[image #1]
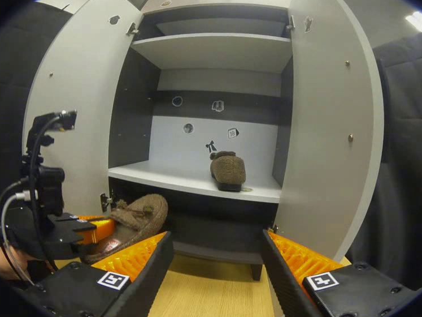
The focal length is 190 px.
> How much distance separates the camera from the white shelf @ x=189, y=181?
~46.1 centimeters
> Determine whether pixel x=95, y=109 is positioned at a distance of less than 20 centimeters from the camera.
no
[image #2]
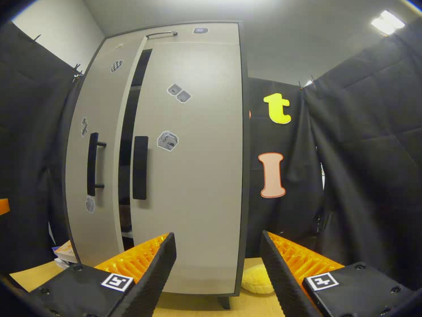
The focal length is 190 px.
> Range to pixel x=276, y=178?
~107.3 centimeters
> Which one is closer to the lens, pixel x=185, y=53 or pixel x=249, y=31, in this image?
pixel x=185, y=53
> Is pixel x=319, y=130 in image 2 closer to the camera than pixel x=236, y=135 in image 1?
no
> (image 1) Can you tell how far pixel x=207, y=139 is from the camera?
~67.1 centimeters
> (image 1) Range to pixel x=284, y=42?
~35.7 centimeters
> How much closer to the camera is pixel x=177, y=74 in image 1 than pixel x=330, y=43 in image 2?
33.6 centimeters
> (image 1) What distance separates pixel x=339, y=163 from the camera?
~16.1 centimeters
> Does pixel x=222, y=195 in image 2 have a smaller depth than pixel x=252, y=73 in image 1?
yes
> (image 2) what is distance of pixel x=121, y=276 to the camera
~6.7 centimeters
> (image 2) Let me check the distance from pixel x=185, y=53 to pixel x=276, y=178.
~93.6 centimeters
